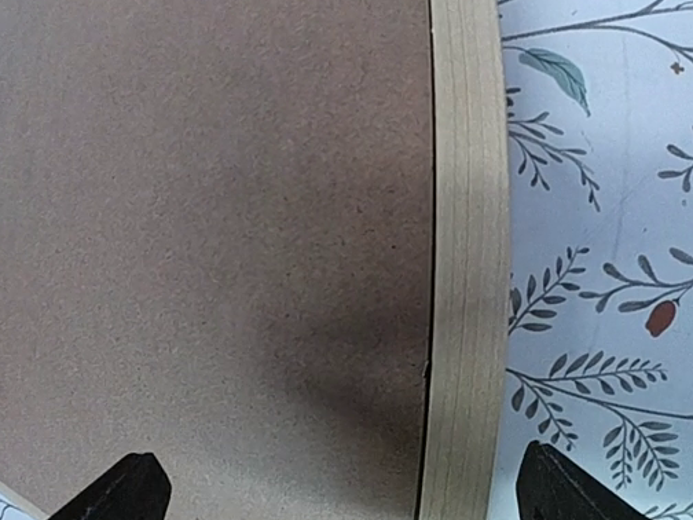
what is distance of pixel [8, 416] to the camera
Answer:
21.1 centimetres
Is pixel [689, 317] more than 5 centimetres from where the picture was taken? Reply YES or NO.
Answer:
YES
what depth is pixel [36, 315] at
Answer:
19.8 centimetres
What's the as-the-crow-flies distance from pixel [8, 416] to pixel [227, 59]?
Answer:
22.9 centimetres
